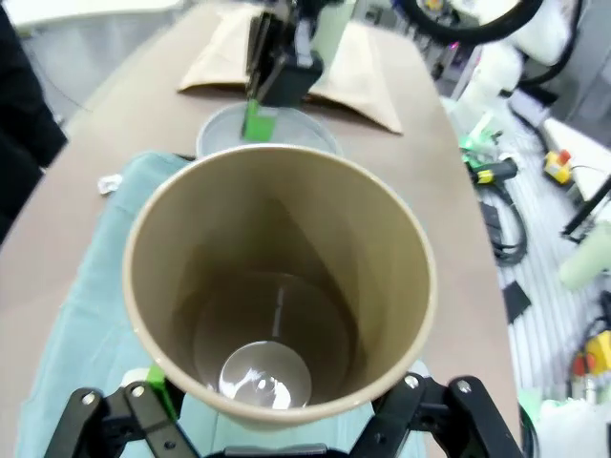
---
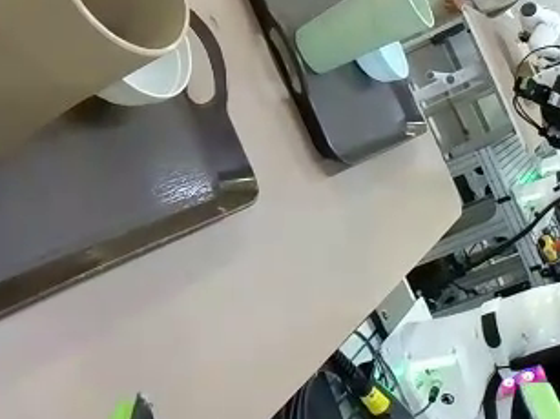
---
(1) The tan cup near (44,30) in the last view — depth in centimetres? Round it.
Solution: 26 cm
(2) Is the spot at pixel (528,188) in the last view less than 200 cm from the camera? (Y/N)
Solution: N
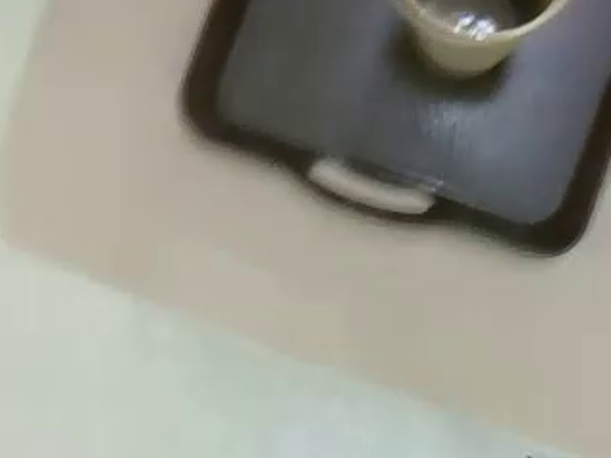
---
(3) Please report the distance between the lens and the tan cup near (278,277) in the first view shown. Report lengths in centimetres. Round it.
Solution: 17 cm
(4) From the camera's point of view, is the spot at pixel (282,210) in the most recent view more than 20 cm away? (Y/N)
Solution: Y
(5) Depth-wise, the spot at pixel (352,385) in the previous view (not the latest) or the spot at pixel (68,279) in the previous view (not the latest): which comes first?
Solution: the spot at pixel (68,279) in the previous view (not the latest)
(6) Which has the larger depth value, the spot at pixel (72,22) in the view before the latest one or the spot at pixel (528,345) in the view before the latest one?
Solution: the spot at pixel (528,345) in the view before the latest one
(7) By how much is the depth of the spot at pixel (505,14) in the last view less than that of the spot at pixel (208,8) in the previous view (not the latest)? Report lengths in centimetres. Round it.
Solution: 23 cm
